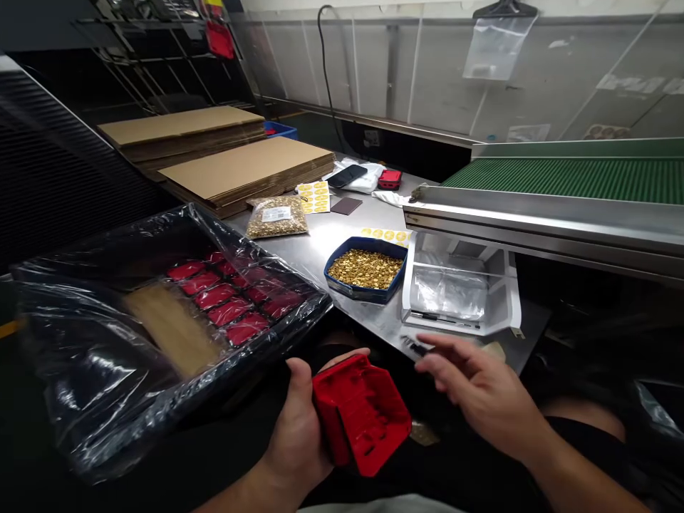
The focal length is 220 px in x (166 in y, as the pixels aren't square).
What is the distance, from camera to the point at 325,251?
603 millimetres

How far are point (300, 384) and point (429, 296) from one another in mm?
332

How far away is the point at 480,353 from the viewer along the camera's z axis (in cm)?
20.4

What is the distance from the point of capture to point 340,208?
0.73 metres

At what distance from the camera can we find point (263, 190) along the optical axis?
2.499 feet

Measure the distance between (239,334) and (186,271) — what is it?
0.32 m

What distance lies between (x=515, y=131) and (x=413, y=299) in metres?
0.62

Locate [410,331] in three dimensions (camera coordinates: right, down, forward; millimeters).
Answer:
(138, 197, 425)

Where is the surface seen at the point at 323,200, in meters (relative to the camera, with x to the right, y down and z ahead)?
(-0.058, -0.246, 0.752)

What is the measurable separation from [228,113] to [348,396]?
4.054ft

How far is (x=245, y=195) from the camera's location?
74.6cm

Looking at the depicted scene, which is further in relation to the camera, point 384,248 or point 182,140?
point 182,140

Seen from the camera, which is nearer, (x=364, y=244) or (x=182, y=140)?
(x=364, y=244)

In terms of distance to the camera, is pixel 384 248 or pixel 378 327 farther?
pixel 384 248

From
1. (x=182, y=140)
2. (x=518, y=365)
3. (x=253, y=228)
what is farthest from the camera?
(x=182, y=140)

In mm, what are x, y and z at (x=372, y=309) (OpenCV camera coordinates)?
(69, 153, 480)

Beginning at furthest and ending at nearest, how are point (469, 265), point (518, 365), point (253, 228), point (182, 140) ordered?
point (182, 140), point (253, 228), point (469, 265), point (518, 365)

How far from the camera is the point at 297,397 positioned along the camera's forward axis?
20.9 cm

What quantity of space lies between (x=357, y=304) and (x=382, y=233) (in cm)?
27.9

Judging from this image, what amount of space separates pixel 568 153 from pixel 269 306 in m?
0.94

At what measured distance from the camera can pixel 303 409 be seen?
0.21 metres

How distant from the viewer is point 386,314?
0.47 m

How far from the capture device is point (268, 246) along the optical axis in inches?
26.01
